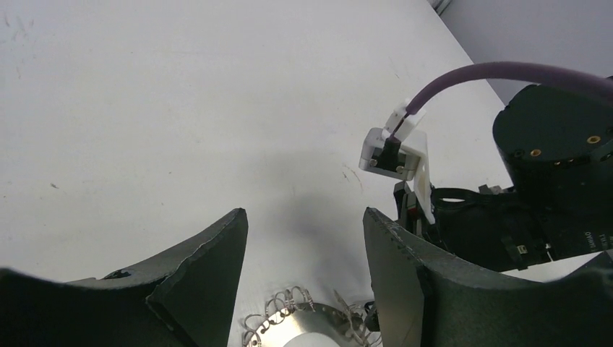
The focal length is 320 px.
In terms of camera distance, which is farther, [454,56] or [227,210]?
[454,56]

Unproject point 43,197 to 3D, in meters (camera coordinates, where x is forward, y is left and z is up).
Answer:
(0.266, 0.230, -0.018)

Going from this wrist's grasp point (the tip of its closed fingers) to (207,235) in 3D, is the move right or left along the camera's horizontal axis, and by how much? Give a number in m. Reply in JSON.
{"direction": "left", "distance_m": 0.034}

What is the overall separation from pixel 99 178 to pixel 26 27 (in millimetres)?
207

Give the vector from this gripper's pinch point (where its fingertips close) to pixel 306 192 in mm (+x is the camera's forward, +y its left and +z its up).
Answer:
(222, 4, -1)

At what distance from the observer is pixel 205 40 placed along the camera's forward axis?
434 millimetres

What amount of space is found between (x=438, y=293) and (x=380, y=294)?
55 millimetres

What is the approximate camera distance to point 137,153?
1.042 feet

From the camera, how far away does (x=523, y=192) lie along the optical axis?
19.8 cm

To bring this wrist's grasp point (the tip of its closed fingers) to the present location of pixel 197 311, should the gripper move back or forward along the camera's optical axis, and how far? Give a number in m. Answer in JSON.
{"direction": "back", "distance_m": 0.067}

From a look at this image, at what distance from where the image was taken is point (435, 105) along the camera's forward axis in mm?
579

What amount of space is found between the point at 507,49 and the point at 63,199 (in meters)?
0.884

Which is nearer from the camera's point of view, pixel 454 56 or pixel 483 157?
pixel 483 157

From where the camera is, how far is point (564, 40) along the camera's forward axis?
63.6 centimetres

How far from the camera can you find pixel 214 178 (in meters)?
0.336

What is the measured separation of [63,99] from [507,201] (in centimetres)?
41.3

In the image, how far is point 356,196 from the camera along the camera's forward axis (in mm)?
398

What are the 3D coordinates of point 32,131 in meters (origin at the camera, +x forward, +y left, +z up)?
(0.290, 0.260, 0.042)

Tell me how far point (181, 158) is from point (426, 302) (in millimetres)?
312

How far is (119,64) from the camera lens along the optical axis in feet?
1.187

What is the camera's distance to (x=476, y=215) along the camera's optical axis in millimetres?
222

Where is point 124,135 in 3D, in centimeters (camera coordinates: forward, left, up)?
(32.2, 19.2, 4.2)

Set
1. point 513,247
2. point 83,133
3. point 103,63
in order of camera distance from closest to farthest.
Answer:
point 513,247, point 83,133, point 103,63

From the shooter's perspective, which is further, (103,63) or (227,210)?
(103,63)

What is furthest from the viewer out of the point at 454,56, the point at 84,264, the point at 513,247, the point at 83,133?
the point at 454,56

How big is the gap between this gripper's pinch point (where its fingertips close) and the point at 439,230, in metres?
0.119

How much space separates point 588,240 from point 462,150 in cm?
37.4
